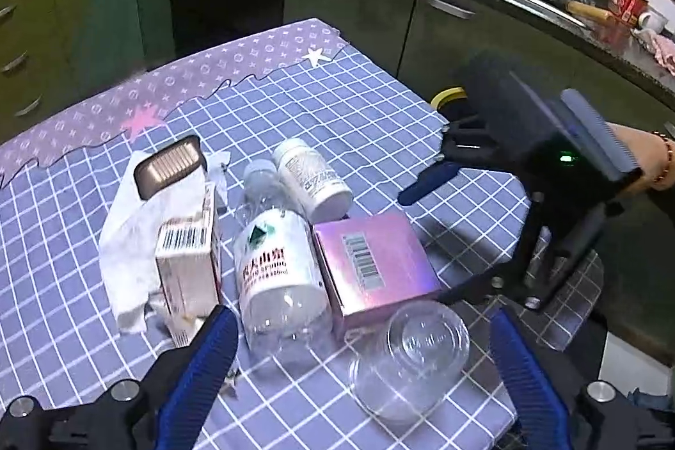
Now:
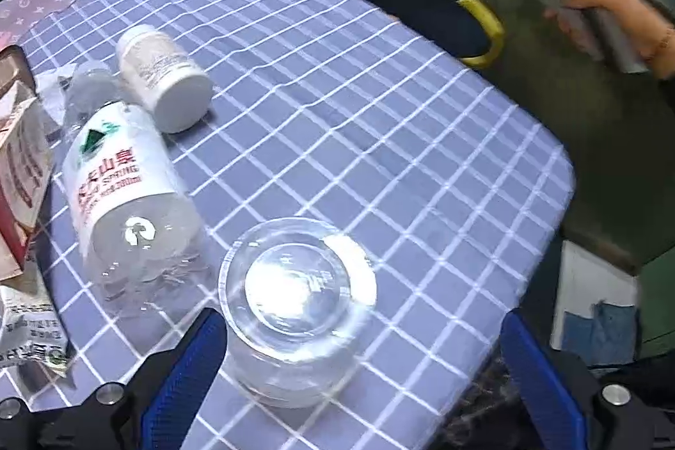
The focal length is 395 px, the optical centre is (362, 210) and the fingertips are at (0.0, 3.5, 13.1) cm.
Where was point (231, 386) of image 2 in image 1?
[328, 422]
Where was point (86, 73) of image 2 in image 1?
[256, 171]
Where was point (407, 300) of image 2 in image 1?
[463, 380]
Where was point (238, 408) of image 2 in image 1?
[334, 440]
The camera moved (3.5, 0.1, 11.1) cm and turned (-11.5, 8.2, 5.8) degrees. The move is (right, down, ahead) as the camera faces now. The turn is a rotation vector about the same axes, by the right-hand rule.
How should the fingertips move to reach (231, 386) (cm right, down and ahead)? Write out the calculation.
In image 1: (328, 422)
Lens distortion: too large to triangulate
Depth by eye ~ 17.5 cm
Right of the camera ~ -6.5 cm
Down from the camera ~ 8.8 cm
From the fingertips = (right, down, depth) - fingertips = (-6.5, 8.8, 17.5) - (0.0, 3.5, 13.1) = (-6.5, 5.3, 4.4) cm
Between the fingers? no
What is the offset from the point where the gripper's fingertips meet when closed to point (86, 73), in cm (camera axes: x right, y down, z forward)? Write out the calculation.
In image 1: (256, 171)
Lens distortion: too large to triangulate
Depth by eye ~ 20.2 cm
Right of the camera ~ -18.2 cm
Down from the camera ~ -9.0 cm
From the fingertips = (right, down, depth) - fingertips = (-18.2, -9.0, 20.2) - (0.0, 3.5, 13.1) = (-18.2, -12.5, 7.1) cm
Between the fingers? no
